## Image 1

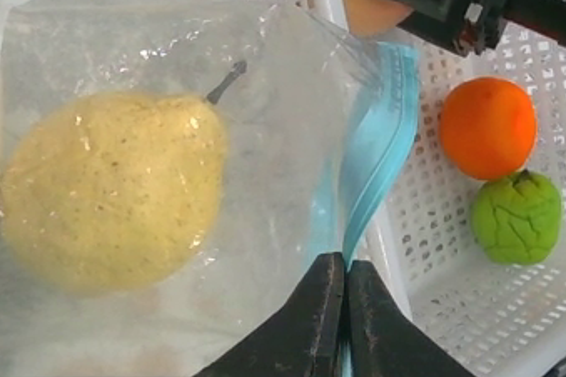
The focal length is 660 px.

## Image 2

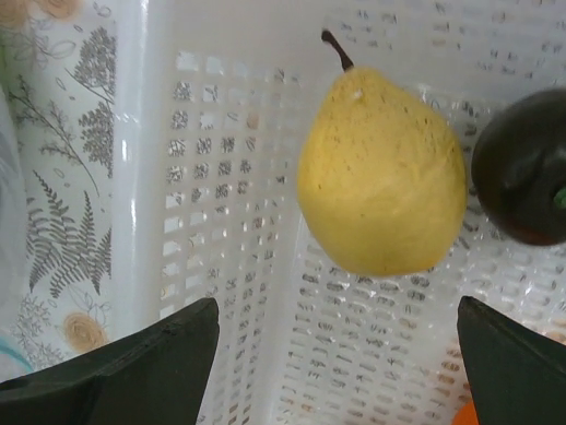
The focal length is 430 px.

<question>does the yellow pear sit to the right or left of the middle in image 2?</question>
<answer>right</answer>
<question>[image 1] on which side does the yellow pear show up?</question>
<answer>left</answer>
